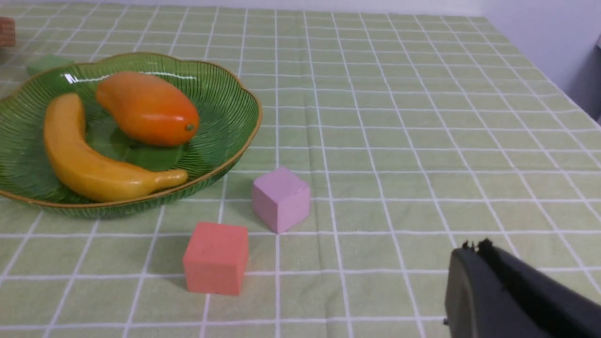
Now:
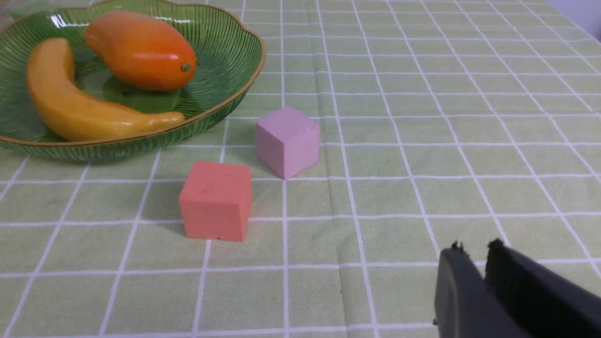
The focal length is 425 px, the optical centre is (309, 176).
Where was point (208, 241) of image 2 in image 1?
[208, 295]
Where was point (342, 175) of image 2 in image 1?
[330, 230]
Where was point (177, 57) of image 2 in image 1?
[182, 119]
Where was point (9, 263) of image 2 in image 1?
[28, 316]
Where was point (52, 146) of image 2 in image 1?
[69, 207]
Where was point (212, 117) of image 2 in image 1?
[214, 176]
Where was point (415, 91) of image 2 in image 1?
[398, 146]
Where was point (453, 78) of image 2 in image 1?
[433, 133]
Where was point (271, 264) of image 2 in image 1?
[264, 317]
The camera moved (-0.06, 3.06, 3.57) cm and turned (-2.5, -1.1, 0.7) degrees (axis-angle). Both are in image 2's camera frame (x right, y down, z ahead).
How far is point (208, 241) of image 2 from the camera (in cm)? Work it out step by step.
In image 1: (208, 295)
Lens distortion: small
Without the rotation = (208, 295) rotated by (2.5, 1.1, -0.7) degrees = (219, 276)
Shift in y = 276 − 241 = 35 px
Pixels from centre = 276 − 176 = 100 px
Depth = (focal length × move down − pixels from centre × move ahead) ÷ shift = (425 × 3.06 − 100 × 3.57) ÷ 35 = (1300.5 − 357) ÷ 35 = 943.5 ÷ 35 = 27.0 cm
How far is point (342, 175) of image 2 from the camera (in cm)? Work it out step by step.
In image 1: (330, 230)
Lens distortion: small
Without the rotation = (330, 230) rotated by (2.5, 1.1, -0.7) degrees = (339, 211)
Shift in y = 211 − 175 = 36 px
Pixels from centre = 211 − 176 = 35 px
Depth = (focal length × move down − pixels from centre × move ahead) ÷ shift = (425 × 3.06 − 35 × 3.57) ÷ 36 = (1300.5 − 124.95) ÷ 36 = 1175.55 ÷ 36 = 32.7 cm
